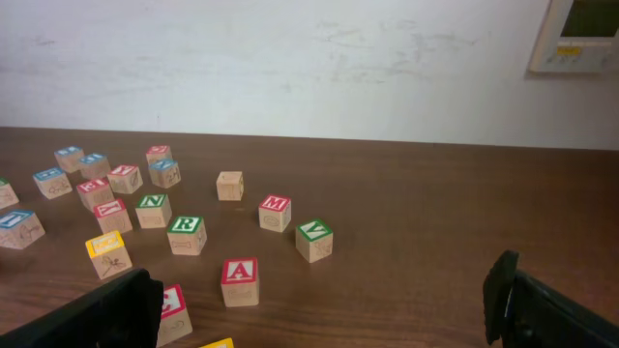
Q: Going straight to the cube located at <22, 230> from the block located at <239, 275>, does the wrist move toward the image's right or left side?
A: left
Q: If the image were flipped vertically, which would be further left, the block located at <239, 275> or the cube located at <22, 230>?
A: the cube
